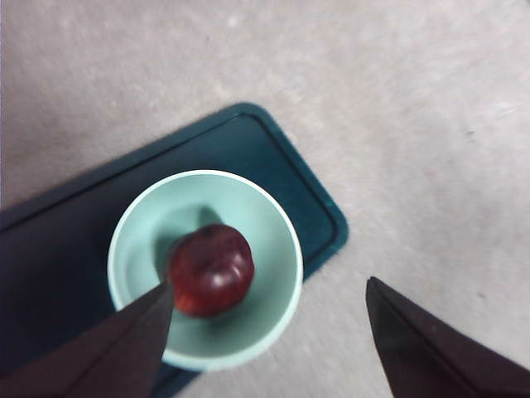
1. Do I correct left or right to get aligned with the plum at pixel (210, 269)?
Left
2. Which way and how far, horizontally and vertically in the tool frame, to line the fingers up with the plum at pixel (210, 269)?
Left: 3.8 cm; down: 5.0 cm
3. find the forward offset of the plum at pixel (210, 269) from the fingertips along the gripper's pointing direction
~9.5 cm
